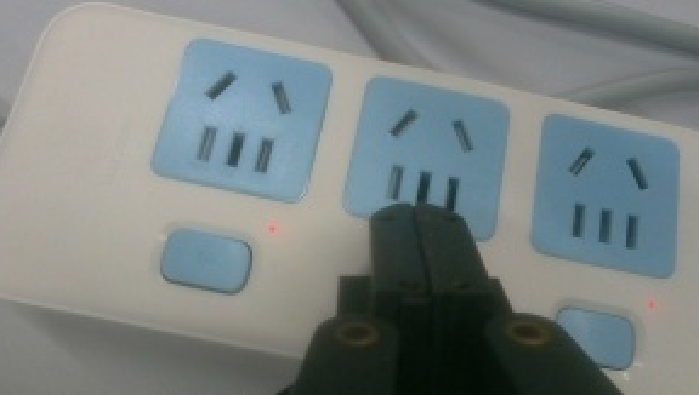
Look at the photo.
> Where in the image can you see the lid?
lid not visible
> How far away from the viewer does the power strip @ (93, 250) sit (cm)? Just the number.
10.9
